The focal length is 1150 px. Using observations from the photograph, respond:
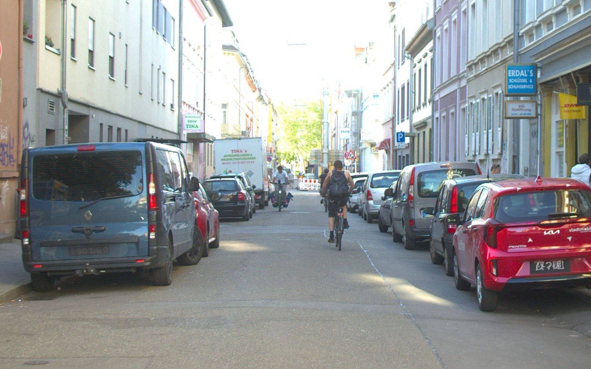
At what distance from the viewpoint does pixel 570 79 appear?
80.9 feet

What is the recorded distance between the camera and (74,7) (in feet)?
93.1

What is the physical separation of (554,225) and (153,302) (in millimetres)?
4690

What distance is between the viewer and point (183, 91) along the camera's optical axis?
5404cm

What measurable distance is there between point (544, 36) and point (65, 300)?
711 inches

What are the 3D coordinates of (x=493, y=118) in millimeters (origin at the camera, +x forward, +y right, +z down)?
(37489, 6463, -2159)

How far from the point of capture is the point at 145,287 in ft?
50.1

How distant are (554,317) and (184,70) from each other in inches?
1649

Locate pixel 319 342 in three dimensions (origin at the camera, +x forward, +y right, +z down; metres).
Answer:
(10.17, 0.21, 1.39)

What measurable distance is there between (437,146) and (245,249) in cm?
3111

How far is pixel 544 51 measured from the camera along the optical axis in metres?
28.6

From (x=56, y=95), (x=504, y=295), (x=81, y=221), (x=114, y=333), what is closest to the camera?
(x=114, y=333)

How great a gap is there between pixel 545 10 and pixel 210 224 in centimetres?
1313

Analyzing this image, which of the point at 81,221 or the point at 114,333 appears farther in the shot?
the point at 81,221

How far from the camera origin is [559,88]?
27.0 meters

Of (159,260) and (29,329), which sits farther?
(159,260)

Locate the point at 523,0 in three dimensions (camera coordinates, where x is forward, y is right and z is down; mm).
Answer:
(32128, 6386, -5112)

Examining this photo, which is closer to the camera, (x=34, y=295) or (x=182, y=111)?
(x=34, y=295)

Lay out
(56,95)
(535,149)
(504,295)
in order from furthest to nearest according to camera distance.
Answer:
1. (535,149)
2. (56,95)
3. (504,295)

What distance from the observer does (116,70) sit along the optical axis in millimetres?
35060

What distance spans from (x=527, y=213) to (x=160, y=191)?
471 centimetres

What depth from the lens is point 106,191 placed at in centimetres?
1491

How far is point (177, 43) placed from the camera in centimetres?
5052
